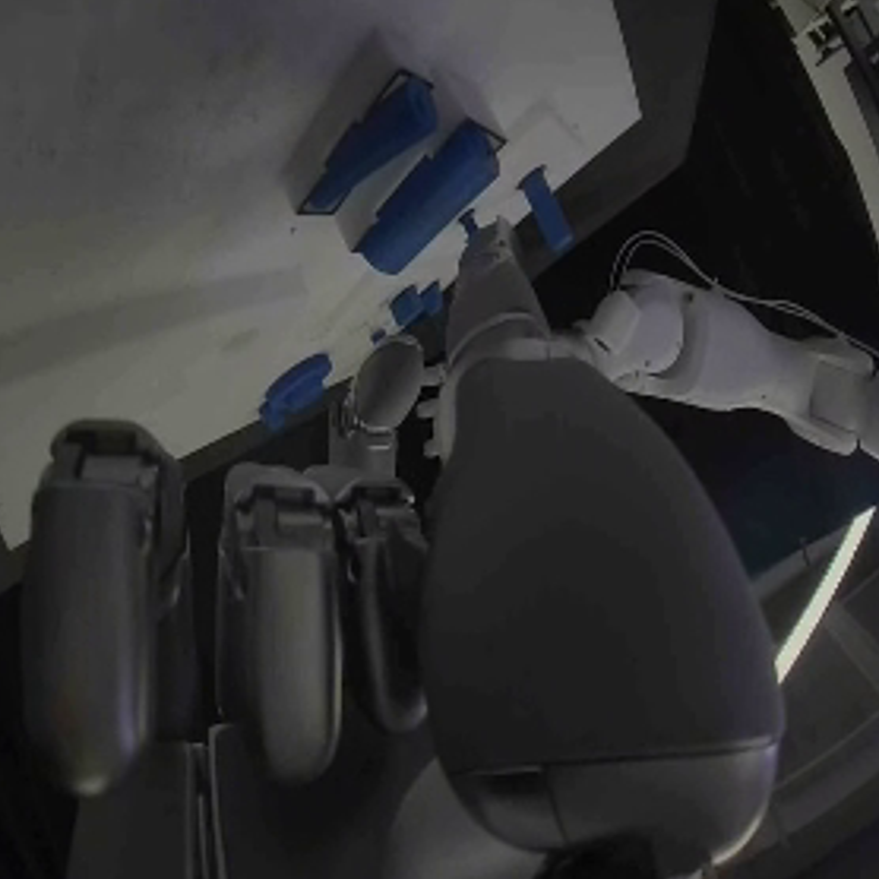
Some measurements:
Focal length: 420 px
[INFO] sensor-to-block at x=437, y=191 distance (inches): 6
[INFO] the block at x=437, y=191 grasp width (inches): 1
